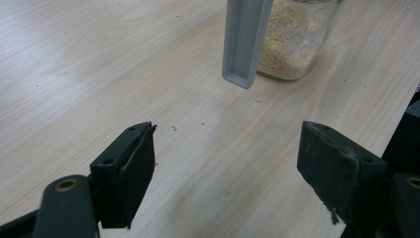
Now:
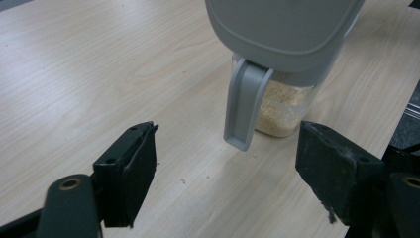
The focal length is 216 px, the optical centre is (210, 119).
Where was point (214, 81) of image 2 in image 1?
[212, 25]
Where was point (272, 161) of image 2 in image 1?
[280, 106]
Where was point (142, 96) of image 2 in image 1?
[128, 41]
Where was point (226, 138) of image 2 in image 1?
[225, 74]
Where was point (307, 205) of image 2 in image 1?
hidden
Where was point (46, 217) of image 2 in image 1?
on the gripper
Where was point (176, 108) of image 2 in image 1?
[168, 53]
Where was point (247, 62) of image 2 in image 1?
out of view
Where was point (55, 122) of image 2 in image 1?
[27, 68]
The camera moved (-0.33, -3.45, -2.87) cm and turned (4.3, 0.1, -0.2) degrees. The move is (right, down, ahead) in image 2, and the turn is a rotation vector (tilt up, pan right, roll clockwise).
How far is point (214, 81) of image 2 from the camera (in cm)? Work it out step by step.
Same point in image 1: (212, 25)
Lens distortion: small
Without the rotation = (212, 25) rotated by (-4.3, -0.1, 0.2) degrees = (212, 44)
Shift in y = 44 - 81 = -37 px
Pixels from centre = 44 - 119 = -75 px
Depth = (focal length * move down - pixels from centre * move ahead) / shift = (216 * (-3.45) - (-75) * (-2.87)) / (-37) = (-745.2 - 215.25) / (-37) = -960.45 / (-37) = 26.0 cm
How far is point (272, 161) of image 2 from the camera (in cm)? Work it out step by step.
Same point in image 1: (280, 106)
Lens distortion: small
Without the rotation = (280, 106) rotated by (-4.3, -0.1, 0.2) degrees = (279, 122)
Shift in y = 122 - 161 = -39 px
Pixels from centre = 122 - 119 = 3 px
Depth = (focal length * move down - pixels from centre * move ahead) / shift = (216 * (-3.45) - 3 * (-2.87)) / (-39) = (-745.2 - (-8.61)) / (-39) = -736.59 / (-39) = 18.9 cm
